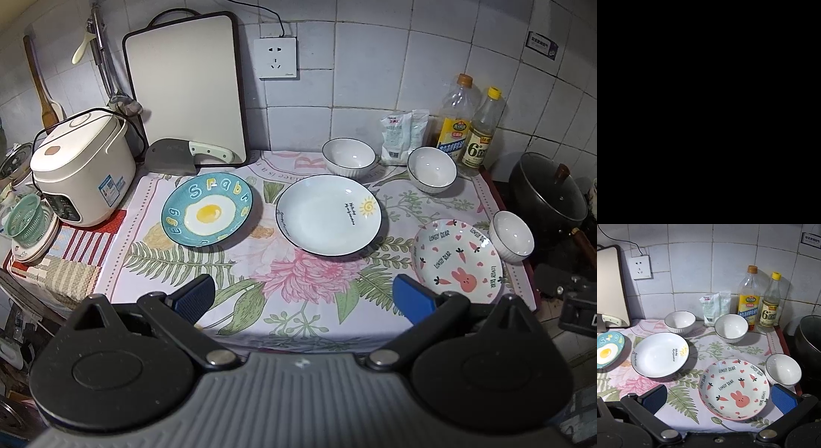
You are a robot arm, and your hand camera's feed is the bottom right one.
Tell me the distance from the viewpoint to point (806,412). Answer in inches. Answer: 2.5 inches
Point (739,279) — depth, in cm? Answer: 58.5 centimeters
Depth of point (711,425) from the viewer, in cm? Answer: 38.3 centimeters
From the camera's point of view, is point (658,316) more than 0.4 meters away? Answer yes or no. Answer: Yes
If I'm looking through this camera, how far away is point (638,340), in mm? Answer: 623 millimeters
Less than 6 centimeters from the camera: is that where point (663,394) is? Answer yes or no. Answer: No
